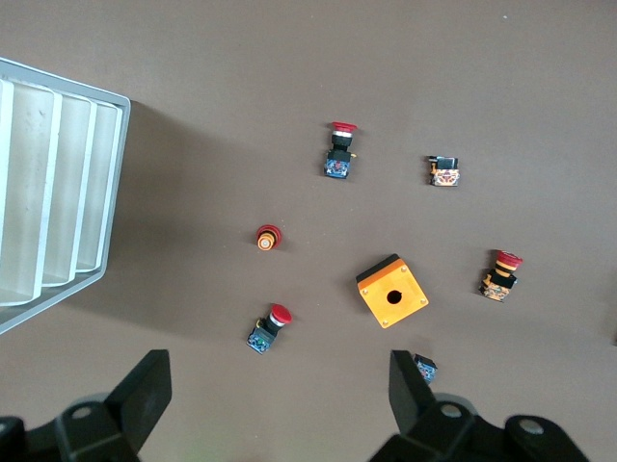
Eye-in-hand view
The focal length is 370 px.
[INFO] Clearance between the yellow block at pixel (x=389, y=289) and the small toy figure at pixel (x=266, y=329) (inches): 5 inches
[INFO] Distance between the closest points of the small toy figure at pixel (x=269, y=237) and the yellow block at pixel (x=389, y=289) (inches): 5 inches
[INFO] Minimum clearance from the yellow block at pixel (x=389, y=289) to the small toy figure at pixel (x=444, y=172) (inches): 5 inches
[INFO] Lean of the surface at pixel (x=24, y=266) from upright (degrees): 54°
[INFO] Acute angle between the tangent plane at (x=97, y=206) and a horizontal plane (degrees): 83°
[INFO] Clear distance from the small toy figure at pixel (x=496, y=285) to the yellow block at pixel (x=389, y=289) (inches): 4 inches
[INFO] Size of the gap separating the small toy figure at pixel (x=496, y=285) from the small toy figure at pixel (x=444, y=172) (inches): 5 inches
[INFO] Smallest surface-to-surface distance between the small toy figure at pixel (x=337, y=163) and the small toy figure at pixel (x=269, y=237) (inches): 4 inches
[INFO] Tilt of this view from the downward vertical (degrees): 12°
